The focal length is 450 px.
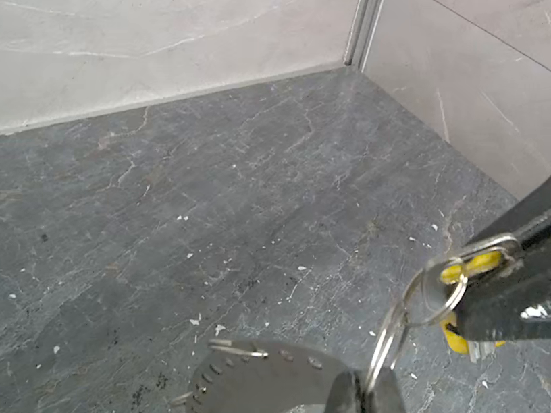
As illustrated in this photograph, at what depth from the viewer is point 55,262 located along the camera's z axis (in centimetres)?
51.0

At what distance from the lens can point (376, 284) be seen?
1.761 ft

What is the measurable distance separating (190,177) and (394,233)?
10.84 inches

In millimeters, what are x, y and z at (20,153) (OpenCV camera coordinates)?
(-290, -64, 602)

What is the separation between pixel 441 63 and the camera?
79.3cm

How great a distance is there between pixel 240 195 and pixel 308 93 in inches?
11.21

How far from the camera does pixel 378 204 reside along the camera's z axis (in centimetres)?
63.1

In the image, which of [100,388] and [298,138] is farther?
[298,138]

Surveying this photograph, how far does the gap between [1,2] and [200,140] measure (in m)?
0.263

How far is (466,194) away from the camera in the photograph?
67.5cm

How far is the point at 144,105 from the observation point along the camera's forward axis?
70.5cm

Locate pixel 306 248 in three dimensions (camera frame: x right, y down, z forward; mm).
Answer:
(43, 45, 562)

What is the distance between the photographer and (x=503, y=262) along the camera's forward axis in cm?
9.7

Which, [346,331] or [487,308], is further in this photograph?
[346,331]

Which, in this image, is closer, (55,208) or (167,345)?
(167,345)

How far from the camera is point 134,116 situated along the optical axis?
0.685 metres

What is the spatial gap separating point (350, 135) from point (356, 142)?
0.016m
